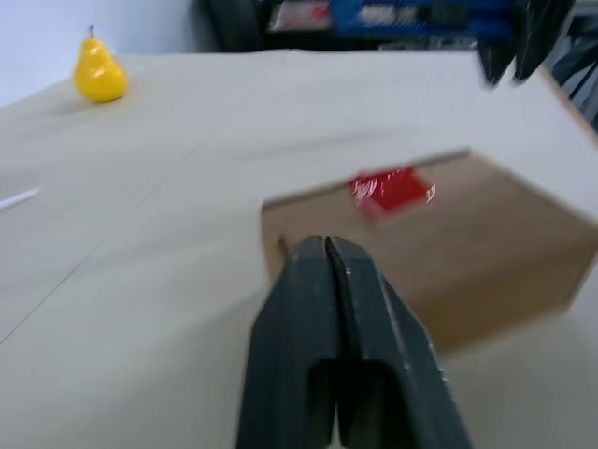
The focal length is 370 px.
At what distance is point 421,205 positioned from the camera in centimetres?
19.2

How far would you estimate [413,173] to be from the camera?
219mm

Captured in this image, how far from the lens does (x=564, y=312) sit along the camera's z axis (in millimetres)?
212

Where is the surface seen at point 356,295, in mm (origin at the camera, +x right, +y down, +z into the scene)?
(10, 12, 65)

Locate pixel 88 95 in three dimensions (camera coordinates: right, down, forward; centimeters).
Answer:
(-32.8, -20.3, 57.0)

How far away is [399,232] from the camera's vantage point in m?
0.176

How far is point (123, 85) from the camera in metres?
0.589

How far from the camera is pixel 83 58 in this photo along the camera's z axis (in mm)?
547

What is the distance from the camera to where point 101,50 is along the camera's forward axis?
553mm

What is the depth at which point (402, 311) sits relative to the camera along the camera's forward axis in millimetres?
65

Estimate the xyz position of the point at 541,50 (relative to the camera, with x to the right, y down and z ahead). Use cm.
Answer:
(10.9, -7.9, 16.2)

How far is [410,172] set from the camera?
220 mm
